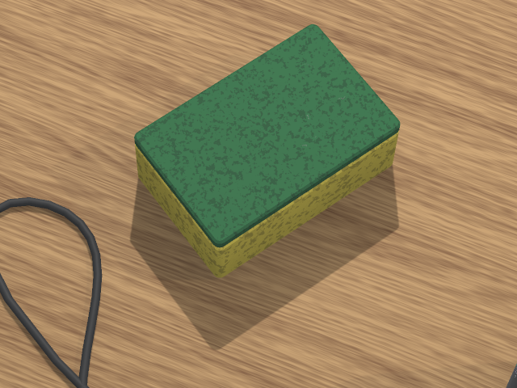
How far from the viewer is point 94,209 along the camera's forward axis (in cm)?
79.2

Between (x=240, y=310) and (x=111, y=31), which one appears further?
(x=111, y=31)

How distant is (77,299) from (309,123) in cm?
13.0

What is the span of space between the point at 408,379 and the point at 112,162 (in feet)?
0.561

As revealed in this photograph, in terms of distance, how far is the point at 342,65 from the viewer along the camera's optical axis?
780 mm

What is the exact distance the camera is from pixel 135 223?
789 mm

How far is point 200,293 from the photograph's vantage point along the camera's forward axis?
2.541ft

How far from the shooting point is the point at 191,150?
2.494 ft

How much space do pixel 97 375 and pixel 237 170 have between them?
109 millimetres

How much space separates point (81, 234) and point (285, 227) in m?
0.094

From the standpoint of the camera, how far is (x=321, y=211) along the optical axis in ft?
2.591

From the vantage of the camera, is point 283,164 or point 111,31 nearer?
point 283,164

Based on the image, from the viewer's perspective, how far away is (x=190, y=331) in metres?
0.767

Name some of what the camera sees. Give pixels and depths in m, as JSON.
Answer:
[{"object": "sponge", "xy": [266, 149], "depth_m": 0.761}]

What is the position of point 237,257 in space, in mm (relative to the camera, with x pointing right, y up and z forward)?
(-9, -28, 768)

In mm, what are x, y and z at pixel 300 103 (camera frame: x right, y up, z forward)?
(19, 40, 771)

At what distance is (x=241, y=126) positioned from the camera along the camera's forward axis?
766 millimetres
